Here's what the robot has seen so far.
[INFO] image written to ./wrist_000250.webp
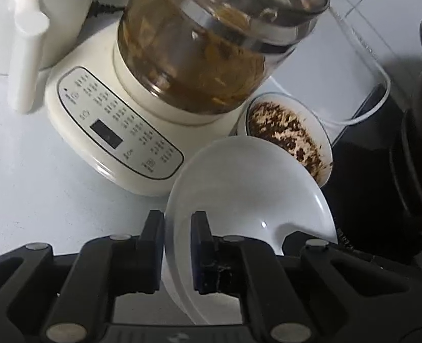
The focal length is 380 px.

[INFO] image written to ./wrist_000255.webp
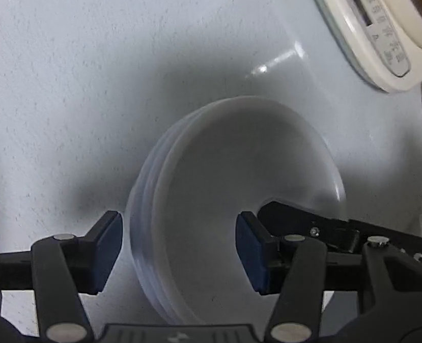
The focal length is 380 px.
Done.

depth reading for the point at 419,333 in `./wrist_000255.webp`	5.9 cm.
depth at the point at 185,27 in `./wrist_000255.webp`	23.7 cm.
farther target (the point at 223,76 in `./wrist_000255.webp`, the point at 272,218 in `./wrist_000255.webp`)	The point at 223,76 in `./wrist_000255.webp`.
